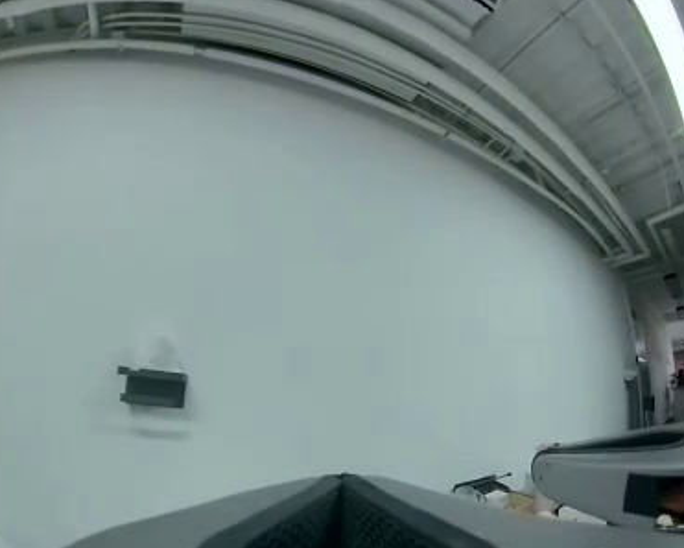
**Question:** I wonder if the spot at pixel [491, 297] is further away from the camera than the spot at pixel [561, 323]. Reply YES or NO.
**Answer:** NO

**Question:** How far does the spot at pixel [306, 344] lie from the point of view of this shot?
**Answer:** 86.3 centimeters

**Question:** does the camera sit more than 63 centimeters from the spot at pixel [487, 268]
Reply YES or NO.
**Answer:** YES

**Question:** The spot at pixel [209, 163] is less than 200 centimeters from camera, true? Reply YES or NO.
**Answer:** YES

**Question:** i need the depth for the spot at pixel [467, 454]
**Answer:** 93.7 centimeters

